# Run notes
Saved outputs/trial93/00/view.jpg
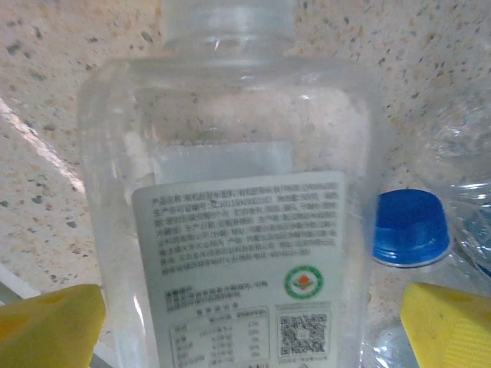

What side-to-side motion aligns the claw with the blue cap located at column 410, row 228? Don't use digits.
Right by six centimetres.
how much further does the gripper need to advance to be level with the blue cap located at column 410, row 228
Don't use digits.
Two centimetres.
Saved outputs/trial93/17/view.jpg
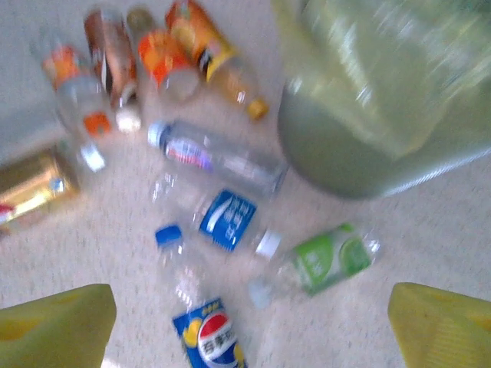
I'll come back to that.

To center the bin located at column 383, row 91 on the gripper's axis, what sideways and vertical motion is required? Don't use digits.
Right by seven centimetres / up by five centimetres.
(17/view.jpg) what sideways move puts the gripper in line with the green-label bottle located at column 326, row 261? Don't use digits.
Right by eight centimetres.
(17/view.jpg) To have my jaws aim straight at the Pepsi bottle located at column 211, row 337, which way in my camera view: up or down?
Down.
